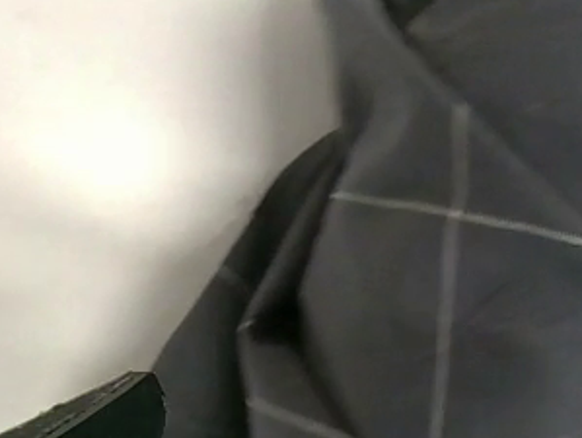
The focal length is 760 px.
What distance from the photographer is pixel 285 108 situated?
25.2 centimetres

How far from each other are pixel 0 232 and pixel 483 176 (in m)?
0.143

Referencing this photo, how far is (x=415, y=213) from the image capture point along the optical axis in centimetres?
21.5

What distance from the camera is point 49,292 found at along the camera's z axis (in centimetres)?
24.2

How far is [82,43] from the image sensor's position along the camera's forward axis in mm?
238

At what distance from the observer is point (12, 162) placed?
23.8 cm

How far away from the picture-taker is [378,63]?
0.746ft

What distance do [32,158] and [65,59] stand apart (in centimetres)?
3.0

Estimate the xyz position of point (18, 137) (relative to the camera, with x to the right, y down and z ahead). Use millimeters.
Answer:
(-78, -23, 238)

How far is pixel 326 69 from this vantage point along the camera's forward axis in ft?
0.829

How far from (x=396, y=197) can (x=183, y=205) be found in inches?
2.71

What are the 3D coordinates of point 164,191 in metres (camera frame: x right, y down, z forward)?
(-0.038, -0.008, 0.245)

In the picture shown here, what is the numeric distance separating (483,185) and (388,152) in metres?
0.029

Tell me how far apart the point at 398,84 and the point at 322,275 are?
5.9 cm

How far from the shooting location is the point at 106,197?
24.2 cm

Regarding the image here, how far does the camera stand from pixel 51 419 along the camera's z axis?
0.120 meters

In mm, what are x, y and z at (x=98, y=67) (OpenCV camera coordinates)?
(-55, -44, 239)

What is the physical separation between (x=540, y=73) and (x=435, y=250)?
0.067 m
